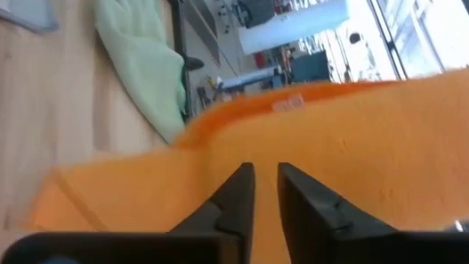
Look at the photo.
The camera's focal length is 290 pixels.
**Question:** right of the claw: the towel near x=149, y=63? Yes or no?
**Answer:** No.

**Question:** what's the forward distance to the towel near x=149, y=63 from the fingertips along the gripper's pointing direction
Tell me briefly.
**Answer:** Roughly 32.3 cm ahead of the tips.

